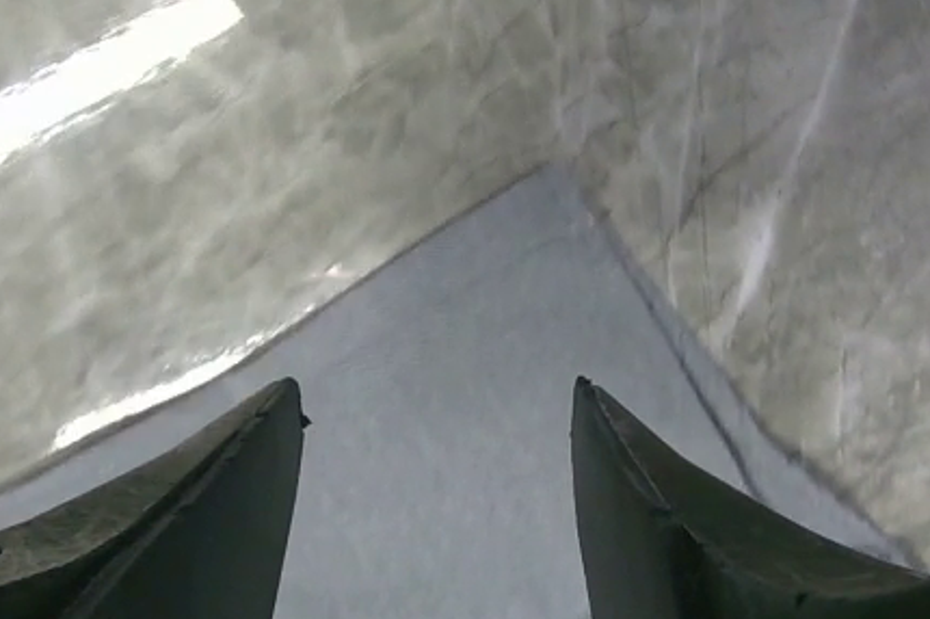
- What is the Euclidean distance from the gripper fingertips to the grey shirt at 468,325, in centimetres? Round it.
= 4
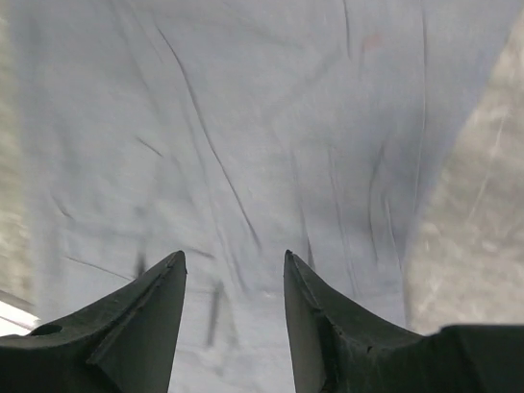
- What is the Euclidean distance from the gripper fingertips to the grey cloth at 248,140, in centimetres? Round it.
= 10
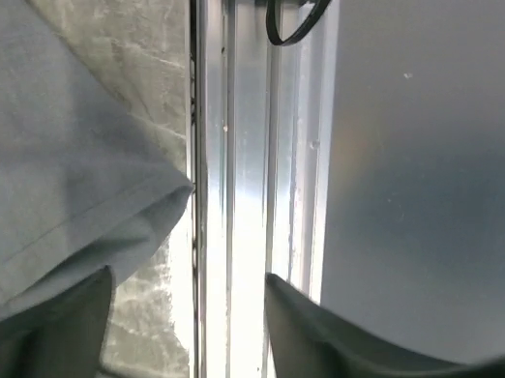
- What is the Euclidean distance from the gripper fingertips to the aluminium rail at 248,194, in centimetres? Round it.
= 12
